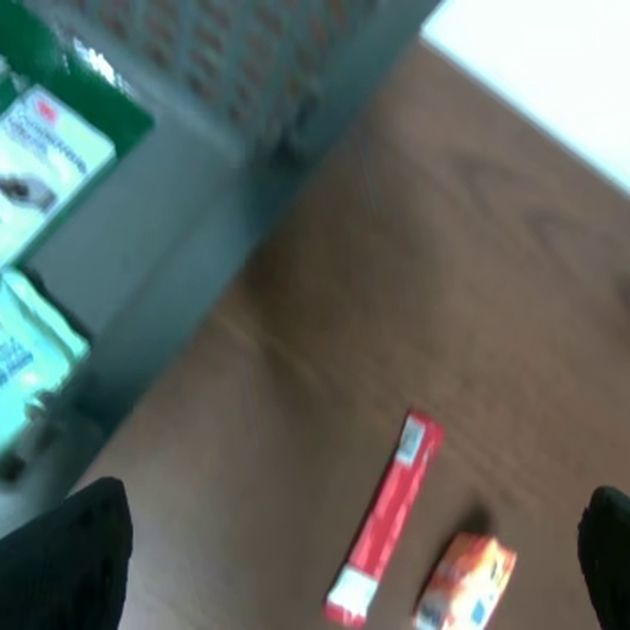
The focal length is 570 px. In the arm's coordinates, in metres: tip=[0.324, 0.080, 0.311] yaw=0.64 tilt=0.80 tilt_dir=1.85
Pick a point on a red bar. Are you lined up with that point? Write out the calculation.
Red bar: pixel (420, 438)
Spot straight below the gripper: (194, 487)
Gap right in the image: about 0.167 m
Gap up in the image: about 0.037 m
Image right, in the arm's axes = (cos(yaw), sin(yaw)) = (cos(0.64), sin(0.64)) = (0.802, 0.597)
Image up, in the arm's axes = (-sin(yaw), cos(yaw)) = (-0.597, 0.802)
Move = gap right * image right + gap up * image up = 0.167 * (0.802, 0.597) + 0.037 * (-0.597, 0.802) = (0.112, 0.129) m
Goal = tip + move = (0.324, 0.080) + (0.112, 0.129) = (0.436, 0.209) m
Distance to move = sqrt(0.112^2 + 0.129^2) = 0.171 m
Lined up (within 0.02 m)? 0.171 >= 0.02, so no
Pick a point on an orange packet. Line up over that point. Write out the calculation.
Orange packet: pixel (471, 576)
Spot straight below the gripper: (194, 487)
Gap right in the image: about 0.184 m
Gap up in the image: about -0.057 m
Image right, in the arm's axes = (cos(yaw), sin(yaw)) = (cos(0.64), sin(0.64)) = (0.802, 0.597)
Image up, in the arm's axes = (-sin(yaw), cos(yaw)) = (-0.597, 0.802)
Move = gap right * image right + gap up * image up = 0.184 * (0.802, 0.597) + (-0.057) * (-0.597, 0.802) = (0.182, 0.064) m
Goal = tip + move = (0.324, 0.080) + (0.182, 0.064) = (0.506, 0.144) m
Distance to move = sqrt(0.182^2 + 0.064^2) = 0.193 m
Lined up before the move (within 0.02 m)? 0.193 >= 0.02, so no
